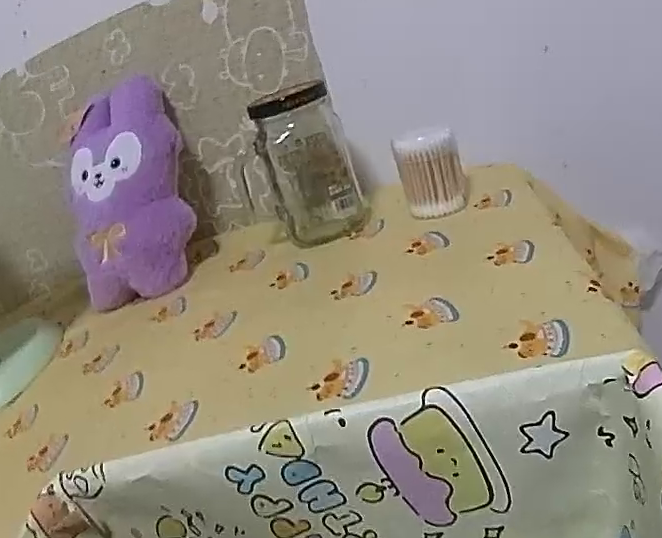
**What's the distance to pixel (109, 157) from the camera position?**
0.573 meters

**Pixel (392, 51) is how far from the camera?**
0.603 meters

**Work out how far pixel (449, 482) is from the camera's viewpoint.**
0.161 meters

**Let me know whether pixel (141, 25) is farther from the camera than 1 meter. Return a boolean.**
false

